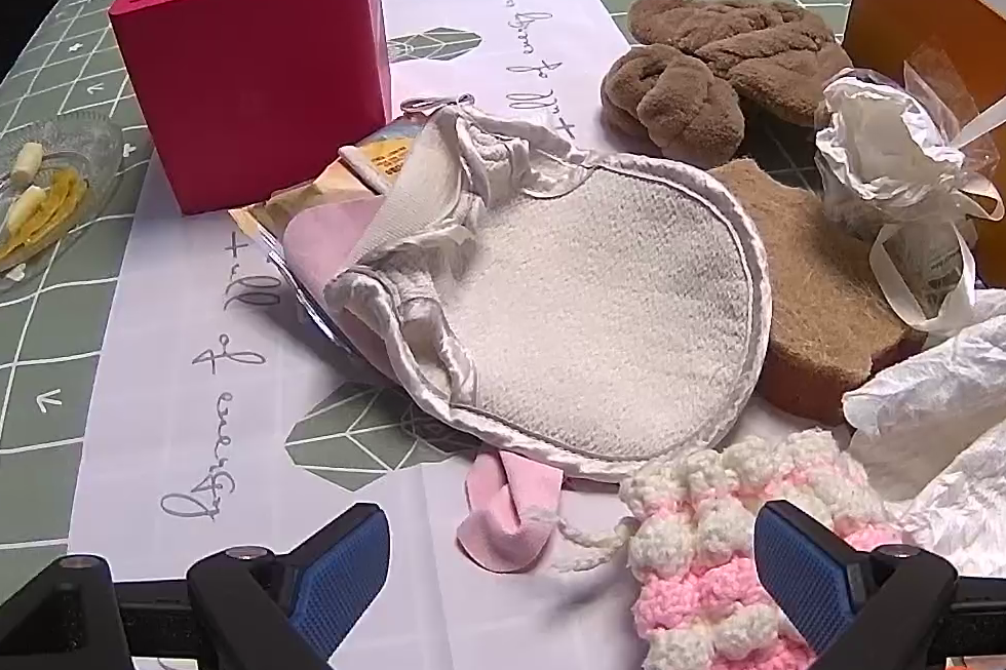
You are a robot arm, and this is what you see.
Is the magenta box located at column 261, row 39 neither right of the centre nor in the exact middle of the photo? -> yes
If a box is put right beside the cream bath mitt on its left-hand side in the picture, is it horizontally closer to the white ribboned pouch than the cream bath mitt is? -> no
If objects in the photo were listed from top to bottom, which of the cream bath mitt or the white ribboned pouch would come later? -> the cream bath mitt
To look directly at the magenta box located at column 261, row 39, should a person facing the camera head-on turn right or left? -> right
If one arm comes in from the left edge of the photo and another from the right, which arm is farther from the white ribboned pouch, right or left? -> left
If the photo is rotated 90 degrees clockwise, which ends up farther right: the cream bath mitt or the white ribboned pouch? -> the white ribboned pouch
